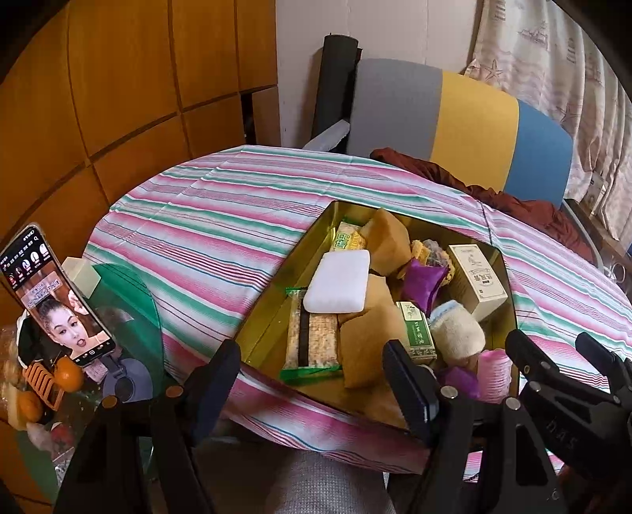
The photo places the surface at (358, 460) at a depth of nineteen centimetres.
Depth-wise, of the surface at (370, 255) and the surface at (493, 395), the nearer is the surface at (493, 395).
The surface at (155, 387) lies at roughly twenty-two centimetres from the camera.
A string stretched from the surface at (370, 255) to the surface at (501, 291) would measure seventeen centimetres.
